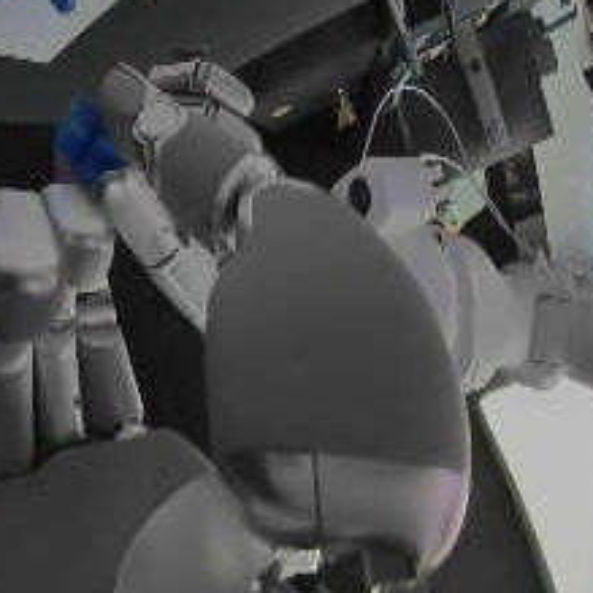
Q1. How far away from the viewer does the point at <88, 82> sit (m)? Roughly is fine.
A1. 0.39

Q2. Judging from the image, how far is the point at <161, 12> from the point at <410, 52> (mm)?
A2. 1037

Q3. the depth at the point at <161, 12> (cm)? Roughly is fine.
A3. 33

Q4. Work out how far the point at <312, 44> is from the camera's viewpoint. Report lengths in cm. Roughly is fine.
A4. 132

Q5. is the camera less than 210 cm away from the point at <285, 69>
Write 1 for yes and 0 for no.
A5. 1

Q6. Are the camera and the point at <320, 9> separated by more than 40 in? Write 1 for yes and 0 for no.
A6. 0

